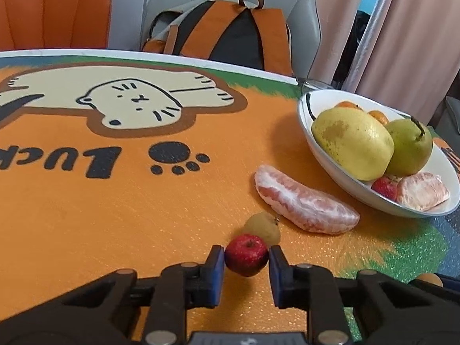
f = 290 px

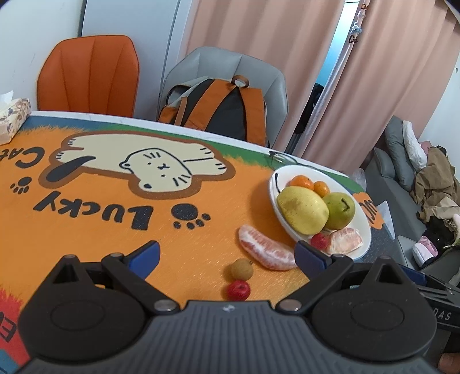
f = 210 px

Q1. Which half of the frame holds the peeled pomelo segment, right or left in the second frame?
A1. right

